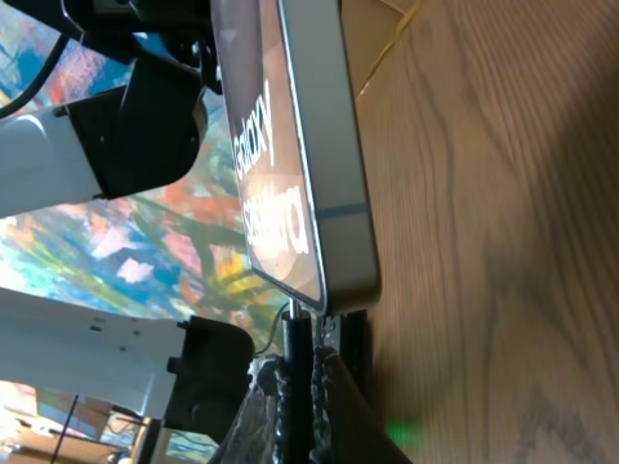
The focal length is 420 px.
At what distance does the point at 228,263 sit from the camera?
1205 mm

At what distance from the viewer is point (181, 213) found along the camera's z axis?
3.487 feet

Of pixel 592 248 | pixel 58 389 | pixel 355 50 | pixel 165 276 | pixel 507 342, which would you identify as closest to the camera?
pixel 592 248

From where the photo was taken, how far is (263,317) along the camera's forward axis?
1393 millimetres

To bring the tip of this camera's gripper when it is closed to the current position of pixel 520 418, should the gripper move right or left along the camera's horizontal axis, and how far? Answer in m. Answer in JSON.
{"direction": "right", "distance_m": 0.121}

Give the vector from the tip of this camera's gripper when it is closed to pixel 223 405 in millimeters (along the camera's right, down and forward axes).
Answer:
(-61, 98, 222)

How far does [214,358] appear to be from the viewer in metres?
0.335

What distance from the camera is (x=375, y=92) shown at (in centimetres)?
67.3

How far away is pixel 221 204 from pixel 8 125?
2.674 feet

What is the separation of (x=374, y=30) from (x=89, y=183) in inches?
22.83

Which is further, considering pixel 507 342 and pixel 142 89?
pixel 507 342

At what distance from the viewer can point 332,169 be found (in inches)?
2.50

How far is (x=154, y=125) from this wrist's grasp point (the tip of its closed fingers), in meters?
0.174

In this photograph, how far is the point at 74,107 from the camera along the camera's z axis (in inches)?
8.32

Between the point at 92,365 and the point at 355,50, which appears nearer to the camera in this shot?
the point at 92,365

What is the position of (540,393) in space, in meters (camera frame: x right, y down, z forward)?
(0.124, 0.087, 0.231)

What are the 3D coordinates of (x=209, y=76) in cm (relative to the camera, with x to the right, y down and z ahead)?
(-5.5, -8.5, 22.5)

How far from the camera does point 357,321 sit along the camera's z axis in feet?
1.418

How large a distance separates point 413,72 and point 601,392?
1.498 ft

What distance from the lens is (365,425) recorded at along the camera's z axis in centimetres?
6.5

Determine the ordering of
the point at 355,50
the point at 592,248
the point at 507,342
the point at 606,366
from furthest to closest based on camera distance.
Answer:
the point at 355,50 → the point at 507,342 → the point at 592,248 → the point at 606,366

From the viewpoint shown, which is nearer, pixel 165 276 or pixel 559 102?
pixel 559 102

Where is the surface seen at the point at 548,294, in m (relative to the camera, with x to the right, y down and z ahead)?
(0.139, 0.036, 0.249)

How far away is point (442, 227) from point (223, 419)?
0.785ft

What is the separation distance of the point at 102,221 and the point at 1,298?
0.904m

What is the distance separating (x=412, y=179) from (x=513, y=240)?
18.0cm

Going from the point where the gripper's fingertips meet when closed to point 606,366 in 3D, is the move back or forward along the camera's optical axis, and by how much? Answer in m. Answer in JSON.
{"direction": "forward", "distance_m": 0.111}
